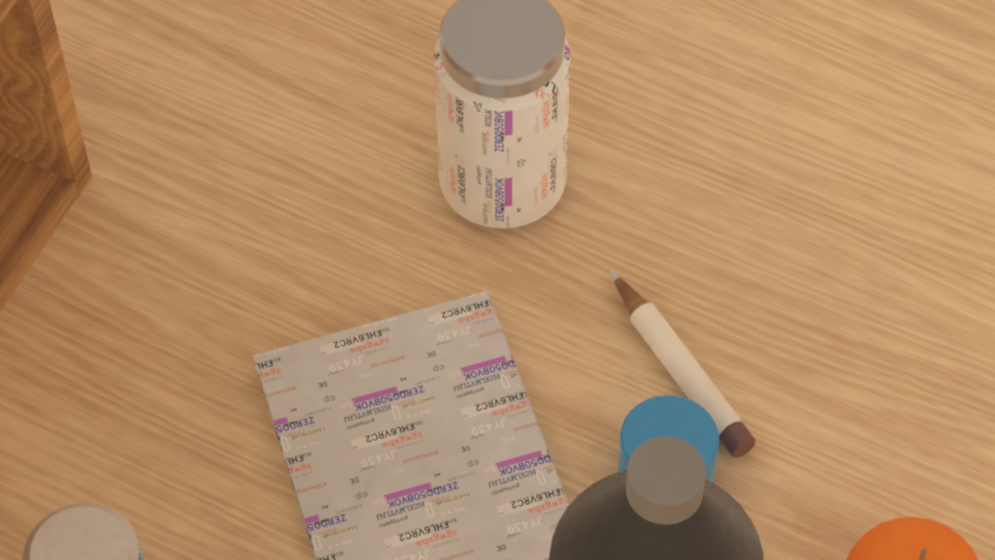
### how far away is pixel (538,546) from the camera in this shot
1.29 meters

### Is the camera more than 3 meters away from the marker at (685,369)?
no

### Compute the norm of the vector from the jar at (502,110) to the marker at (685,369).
0.17 meters

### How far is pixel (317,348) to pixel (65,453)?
0.14 meters

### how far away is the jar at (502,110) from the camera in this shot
1.31 meters

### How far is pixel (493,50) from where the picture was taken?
1.30 meters

